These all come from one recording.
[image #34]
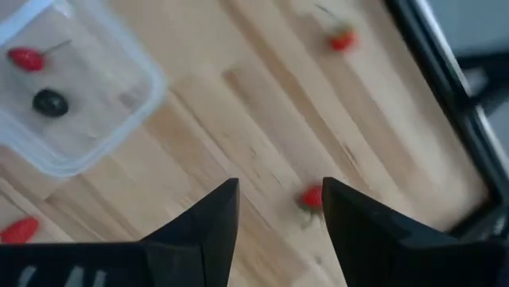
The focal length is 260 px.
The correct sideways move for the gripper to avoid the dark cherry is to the right.
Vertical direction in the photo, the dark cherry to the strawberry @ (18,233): down.
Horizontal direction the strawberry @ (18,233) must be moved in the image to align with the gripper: right.
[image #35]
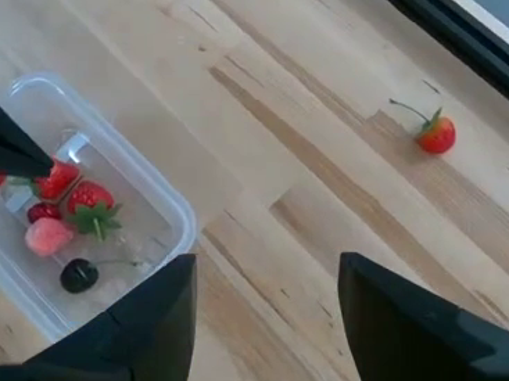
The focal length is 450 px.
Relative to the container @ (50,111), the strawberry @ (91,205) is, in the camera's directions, 0.047 meters to the right, 0.075 meters down and 0.044 meters back.
